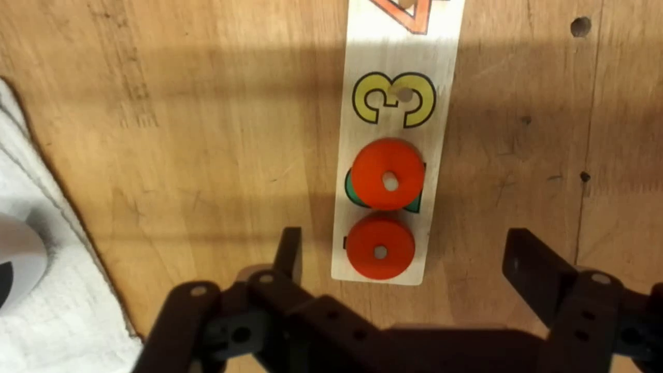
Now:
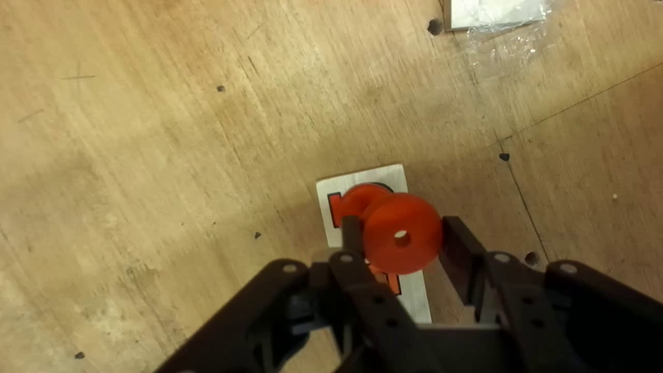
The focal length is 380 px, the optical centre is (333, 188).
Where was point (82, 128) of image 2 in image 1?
out of view
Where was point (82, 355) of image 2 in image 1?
out of view
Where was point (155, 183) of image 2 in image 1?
out of view
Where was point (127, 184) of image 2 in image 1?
out of view
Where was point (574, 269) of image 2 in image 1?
on the gripper
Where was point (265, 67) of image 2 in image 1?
out of view
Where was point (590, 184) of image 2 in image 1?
out of view
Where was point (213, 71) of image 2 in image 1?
out of view
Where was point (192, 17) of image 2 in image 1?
out of view
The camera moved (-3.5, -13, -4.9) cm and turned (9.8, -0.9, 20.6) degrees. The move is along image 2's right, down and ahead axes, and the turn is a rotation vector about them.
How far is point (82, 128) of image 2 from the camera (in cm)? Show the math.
Match in image 1: out of view, so can't triangulate
Depth: about 23.0 cm
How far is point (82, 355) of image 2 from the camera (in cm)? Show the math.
Match in image 1: out of view, so can't triangulate
Depth: about 25.1 cm
